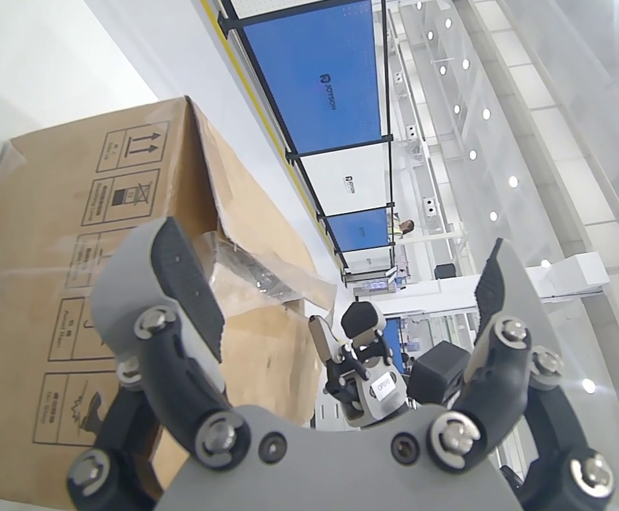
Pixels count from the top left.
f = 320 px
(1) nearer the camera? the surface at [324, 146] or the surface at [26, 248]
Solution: the surface at [26, 248]
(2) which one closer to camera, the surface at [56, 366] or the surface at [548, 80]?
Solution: the surface at [56, 366]
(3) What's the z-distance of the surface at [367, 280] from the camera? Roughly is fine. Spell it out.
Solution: twenty-one feet
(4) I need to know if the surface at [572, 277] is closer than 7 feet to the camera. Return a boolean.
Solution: false
